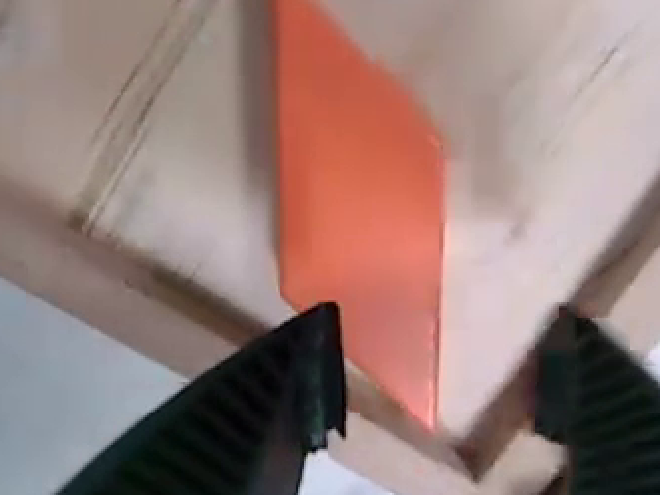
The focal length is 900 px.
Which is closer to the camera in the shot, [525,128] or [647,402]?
[647,402]

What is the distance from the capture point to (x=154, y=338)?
0.158 m

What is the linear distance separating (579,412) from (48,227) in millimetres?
94

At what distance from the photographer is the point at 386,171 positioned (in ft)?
0.486

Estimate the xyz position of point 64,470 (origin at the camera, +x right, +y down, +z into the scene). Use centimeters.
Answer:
(-5.0, 4.2, 17.4)

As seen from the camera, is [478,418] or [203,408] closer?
[203,408]

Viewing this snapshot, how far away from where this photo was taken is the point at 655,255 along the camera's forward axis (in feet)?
0.496

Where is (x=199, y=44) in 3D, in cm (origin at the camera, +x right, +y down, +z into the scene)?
(-2.1, -3.3, 14.6)

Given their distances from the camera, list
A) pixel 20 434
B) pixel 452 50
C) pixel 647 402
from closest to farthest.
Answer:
pixel 647 402 < pixel 452 50 < pixel 20 434

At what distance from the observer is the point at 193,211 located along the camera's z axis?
6.12 inches

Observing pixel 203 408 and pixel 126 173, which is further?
pixel 126 173

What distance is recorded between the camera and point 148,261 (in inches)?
6.26

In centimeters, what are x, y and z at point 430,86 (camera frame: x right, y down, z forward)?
(1.6, -2.6, 14.6)

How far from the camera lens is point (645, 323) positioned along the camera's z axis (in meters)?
0.156

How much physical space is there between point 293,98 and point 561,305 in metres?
0.058

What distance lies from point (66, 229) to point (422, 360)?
2.58 inches

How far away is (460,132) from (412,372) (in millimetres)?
43

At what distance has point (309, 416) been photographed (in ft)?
0.395

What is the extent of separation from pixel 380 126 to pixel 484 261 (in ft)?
0.098

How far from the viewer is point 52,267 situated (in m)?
0.155

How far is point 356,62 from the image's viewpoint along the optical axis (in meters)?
0.143

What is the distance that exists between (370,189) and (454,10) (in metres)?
0.032

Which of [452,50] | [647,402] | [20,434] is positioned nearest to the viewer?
[647,402]
